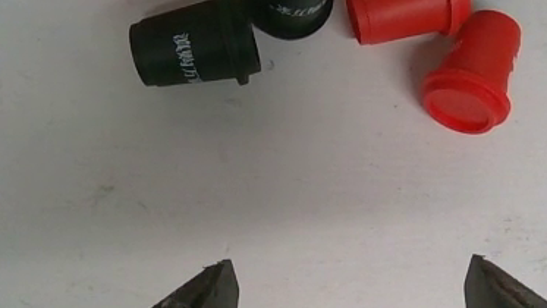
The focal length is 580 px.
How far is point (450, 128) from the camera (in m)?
0.245
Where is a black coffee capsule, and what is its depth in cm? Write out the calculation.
Location: (203, 41)
Endpoints: (136, 69), (251, 29)
Span in the image = sqrt((251 - 136)**2 + (69 - 29)**2) = 122 px
Real span ~ 4.4 cm
Depth = focal length * real span / span in the image = 580 * 4.4 / 122 = 20.9 cm
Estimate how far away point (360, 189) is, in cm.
24.4
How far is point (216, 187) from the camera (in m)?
0.233
